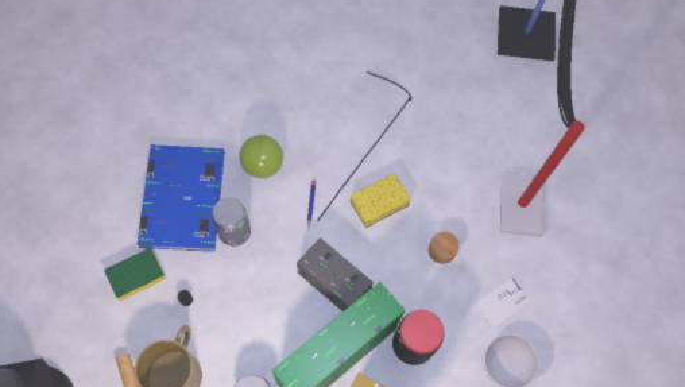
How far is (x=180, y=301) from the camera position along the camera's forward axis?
50.82 inches

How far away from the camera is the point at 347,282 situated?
1.268 meters

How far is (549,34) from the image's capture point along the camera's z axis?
1540mm

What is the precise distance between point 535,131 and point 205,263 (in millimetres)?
691

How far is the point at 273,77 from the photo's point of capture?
4.904 ft

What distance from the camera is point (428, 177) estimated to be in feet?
4.677

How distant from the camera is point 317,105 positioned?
1.475 m

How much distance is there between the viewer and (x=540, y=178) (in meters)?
1.270

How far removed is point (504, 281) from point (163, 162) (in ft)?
2.198

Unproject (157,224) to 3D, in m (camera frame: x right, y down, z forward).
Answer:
(-0.334, 0.057, 1.353)

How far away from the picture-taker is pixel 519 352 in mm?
1293

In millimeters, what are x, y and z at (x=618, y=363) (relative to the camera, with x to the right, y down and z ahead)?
(496, 306, 1301)

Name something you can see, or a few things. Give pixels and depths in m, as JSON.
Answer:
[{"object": "bowl", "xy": [510, 362], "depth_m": 1.292}]
